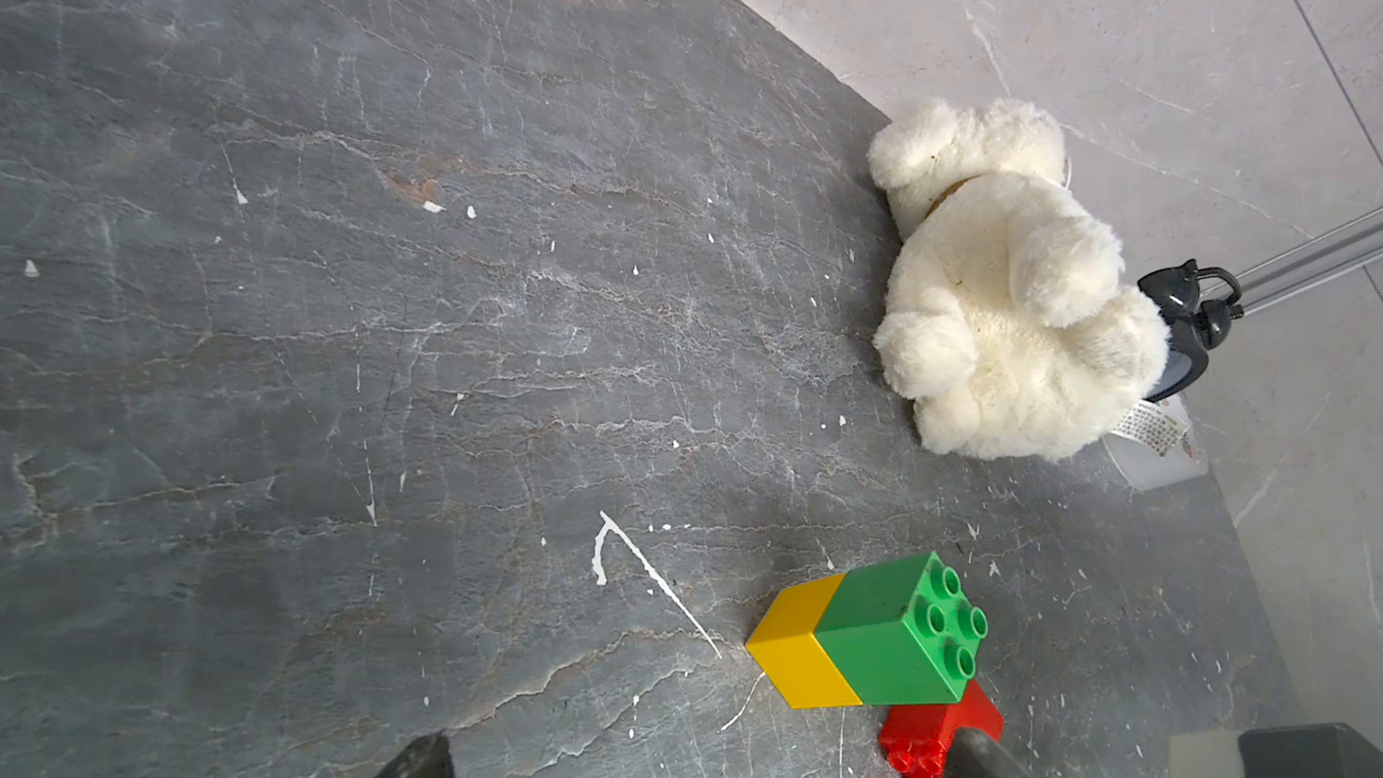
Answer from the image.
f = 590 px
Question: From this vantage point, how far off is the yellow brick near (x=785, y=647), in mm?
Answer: 223 millimetres

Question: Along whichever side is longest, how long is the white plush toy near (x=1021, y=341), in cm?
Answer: 22.3 centimetres

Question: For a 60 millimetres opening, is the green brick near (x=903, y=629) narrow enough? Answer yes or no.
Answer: Yes

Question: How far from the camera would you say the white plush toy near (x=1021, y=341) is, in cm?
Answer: 32.7 centimetres

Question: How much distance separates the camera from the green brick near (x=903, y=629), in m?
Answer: 0.182 metres

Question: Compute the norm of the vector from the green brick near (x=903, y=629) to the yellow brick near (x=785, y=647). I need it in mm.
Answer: 54 millimetres

